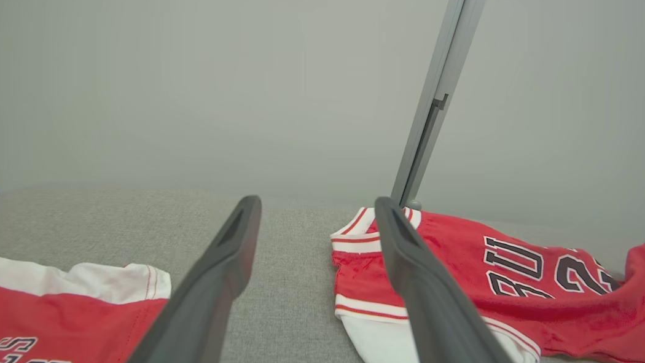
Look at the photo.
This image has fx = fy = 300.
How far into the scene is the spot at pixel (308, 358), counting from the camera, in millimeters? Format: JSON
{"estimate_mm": 206}
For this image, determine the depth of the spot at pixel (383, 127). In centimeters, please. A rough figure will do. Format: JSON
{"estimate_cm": 67}
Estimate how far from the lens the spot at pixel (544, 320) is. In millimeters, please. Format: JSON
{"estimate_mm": 245}
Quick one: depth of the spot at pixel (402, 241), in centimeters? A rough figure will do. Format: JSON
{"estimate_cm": 8}
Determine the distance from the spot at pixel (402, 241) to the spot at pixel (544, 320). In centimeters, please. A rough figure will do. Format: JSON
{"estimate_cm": 25}
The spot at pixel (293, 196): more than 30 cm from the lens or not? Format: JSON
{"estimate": true}
